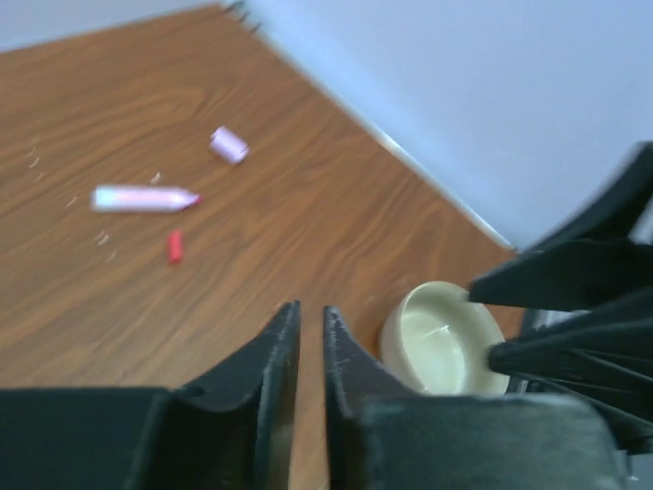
Prompt: If the camera were rotated 180 degrees about its viewing axis, would the pale pink cap at [225, 143] appear to the left of the gripper?
Response: No.

Prompt: If the robot kept only the left half of the image, would the pale pink cap at [225, 143] still be visible?
Response: Yes.

Prompt: Which half of the picture (right or left) would you mask so that the beige bowl at [439, 336] stays visible?
Response: Left.

